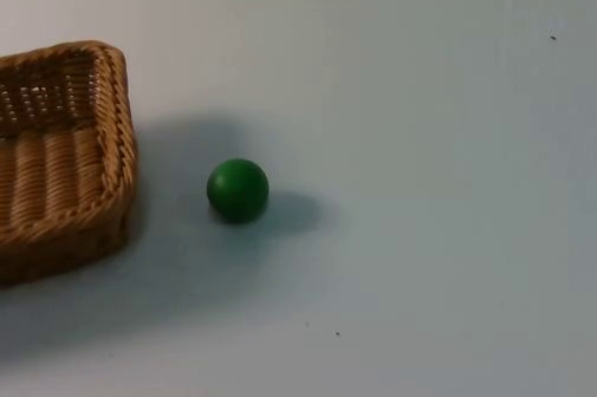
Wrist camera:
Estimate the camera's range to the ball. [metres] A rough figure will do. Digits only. 0.51
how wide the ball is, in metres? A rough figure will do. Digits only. 0.04
